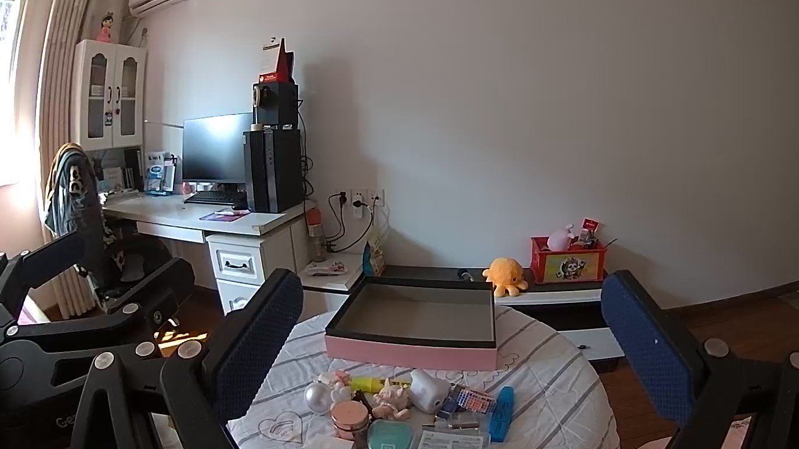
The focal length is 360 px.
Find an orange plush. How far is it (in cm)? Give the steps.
Position in the image: (503, 274)
Edge pixels: (495, 259), (517, 296)
Span in the image = √((517 − 495)² + (296 − 259)²) = 43 px
Real span ≈ 18.6 cm
Depth = focal length × real span / span in the image = 360 × 18.6 / 43 = 155.7 cm
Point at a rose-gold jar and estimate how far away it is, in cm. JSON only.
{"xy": [350, 416], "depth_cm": 34.3}
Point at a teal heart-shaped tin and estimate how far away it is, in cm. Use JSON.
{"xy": [388, 442], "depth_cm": 32.3}
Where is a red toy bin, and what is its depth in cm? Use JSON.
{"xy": [567, 267], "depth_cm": 152.5}
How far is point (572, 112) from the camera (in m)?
1.675
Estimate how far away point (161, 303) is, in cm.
9.6
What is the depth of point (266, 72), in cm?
147.8
